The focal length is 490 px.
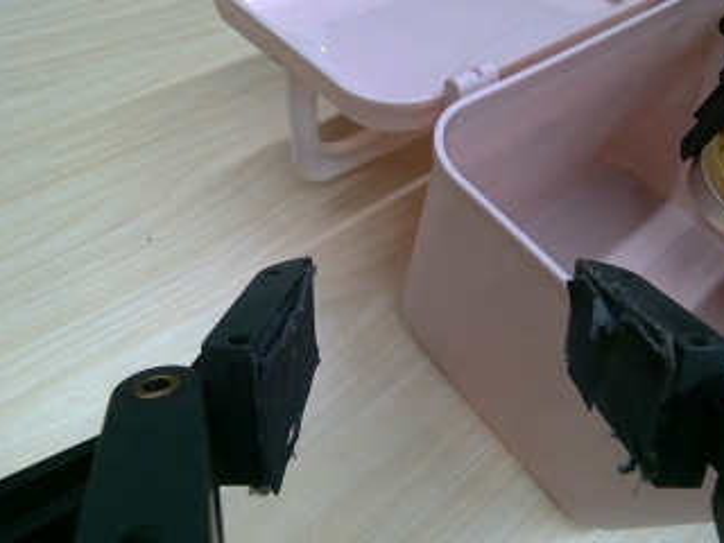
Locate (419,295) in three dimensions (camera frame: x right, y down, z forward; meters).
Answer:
(0.027, 0.011, 0.220)

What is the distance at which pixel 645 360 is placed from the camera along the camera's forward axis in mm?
75

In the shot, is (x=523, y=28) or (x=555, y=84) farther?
(x=523, y=28)

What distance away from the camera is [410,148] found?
328 mm

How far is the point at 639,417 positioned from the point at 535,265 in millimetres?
67

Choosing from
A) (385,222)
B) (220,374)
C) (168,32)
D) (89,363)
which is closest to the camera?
(220,374)

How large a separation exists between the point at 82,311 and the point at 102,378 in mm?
40

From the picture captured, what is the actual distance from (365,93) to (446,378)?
0.143 m

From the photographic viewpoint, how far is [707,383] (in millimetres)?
68

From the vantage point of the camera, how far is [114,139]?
12.48 inches

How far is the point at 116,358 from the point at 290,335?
19.8cm

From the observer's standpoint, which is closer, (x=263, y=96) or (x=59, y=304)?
(x=59, y=304)

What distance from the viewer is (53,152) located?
1.012 feet

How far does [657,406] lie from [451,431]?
6.77 inches

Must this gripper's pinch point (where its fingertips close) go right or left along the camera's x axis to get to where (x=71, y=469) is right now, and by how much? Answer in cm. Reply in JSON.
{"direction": "left", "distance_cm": 5.6}

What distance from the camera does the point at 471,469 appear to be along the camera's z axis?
225 mm

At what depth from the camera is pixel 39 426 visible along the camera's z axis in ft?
0.749

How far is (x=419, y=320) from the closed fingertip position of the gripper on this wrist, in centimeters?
12.4

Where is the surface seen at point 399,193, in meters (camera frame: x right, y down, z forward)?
(0.024, -0.049, 0.308)

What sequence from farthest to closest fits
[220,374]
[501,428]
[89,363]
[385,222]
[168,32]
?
[168,32] > [385,222] > [89,363] > [501,428] > [220,374]

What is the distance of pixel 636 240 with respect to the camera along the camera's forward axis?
0.297m

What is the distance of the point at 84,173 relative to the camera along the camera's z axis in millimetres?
302

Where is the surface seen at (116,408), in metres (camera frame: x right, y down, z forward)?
(-0.031, 0.017, 0.064)

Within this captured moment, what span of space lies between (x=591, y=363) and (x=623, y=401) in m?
0.012

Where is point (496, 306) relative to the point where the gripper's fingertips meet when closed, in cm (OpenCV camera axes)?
(2.8, 0.5, 5.7)

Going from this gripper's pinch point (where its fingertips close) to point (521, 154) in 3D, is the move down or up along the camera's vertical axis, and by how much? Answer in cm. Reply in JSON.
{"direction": "up", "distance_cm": 6.3}

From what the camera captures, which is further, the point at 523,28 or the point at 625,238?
the point at 625,238
